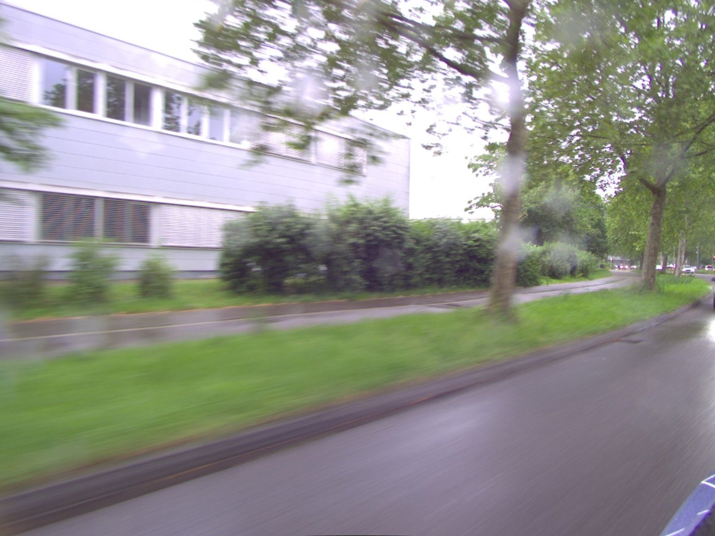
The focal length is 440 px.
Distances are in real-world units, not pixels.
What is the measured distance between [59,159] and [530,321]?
17579 millimetres

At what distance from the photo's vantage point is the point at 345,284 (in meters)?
16.6

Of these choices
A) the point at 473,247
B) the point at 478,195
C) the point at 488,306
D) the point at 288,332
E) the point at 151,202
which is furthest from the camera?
the point at 478,195

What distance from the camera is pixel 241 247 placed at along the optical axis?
43.7ft

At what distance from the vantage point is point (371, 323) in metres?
8.76

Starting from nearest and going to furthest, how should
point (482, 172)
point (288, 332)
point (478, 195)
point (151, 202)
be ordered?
1. point (288, 332)
2. point (151, 202)
3. point (482, 172)
4. point (478, 195)

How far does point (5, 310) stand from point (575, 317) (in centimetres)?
1324

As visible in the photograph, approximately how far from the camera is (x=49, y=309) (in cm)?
998

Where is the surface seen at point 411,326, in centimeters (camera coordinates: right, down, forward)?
(107, 110, 875)

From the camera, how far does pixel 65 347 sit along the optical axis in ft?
20.9

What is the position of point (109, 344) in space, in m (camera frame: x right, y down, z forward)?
(-4.01, 1.19, 7.22)

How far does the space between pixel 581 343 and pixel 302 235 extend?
8820 millimetres

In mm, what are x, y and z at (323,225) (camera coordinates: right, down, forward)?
(-1213, -1471, 15919)

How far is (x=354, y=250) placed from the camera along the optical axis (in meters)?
16.2

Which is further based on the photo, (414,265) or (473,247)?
(473,247)

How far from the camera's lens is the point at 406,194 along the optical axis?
31.3m

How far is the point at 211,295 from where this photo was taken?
1334 centimetres

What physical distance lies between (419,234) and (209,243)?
389 inches

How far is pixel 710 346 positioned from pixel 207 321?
996cm

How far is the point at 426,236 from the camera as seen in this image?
18.9 metres

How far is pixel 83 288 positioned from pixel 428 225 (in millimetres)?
13888

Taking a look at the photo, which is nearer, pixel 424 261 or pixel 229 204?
pixel 424 261

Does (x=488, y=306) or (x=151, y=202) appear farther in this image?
(x=151, y=202)
